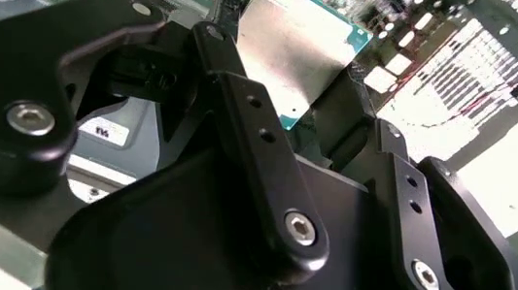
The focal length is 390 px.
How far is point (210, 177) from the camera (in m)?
0.08
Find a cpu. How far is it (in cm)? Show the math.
Location: (294, 52)
Edges: (245, 6), (329, 82)
Size in pixels = √((329 − 245)² + (82 − 6)²) = 113 px
Real size ≈ 4.4 cm
Depth = focal length × real size / size in pixels = 390 × 4.4 / 113 = 15.2 cm
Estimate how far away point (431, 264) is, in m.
0.08
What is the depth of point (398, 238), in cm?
8.2
